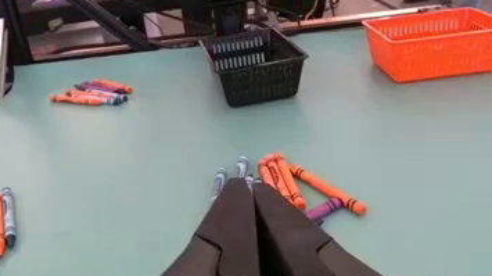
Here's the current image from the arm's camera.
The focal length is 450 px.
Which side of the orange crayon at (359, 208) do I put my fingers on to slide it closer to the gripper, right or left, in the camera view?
Right.
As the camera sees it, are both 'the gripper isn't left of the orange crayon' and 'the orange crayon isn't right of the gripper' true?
No.
